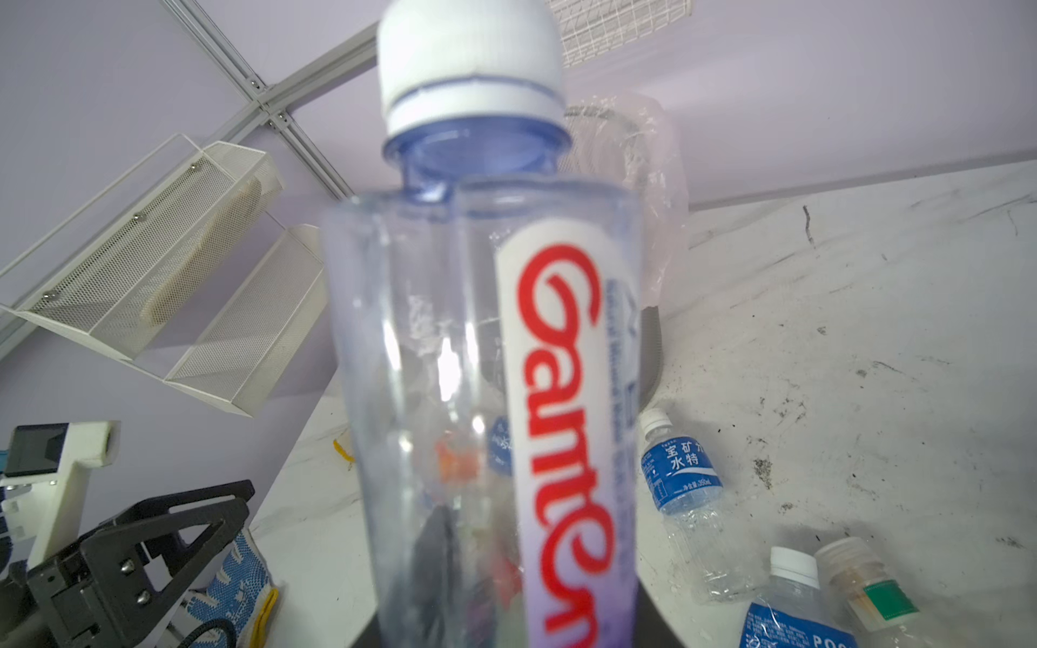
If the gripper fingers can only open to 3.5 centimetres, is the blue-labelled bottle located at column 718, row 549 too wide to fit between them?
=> yep
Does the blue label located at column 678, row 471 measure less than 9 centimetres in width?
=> yep
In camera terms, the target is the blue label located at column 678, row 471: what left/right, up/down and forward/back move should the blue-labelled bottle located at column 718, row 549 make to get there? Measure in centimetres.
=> left 4.0 centimetres, up 7.2 centimetres, back 0.4 centimetres
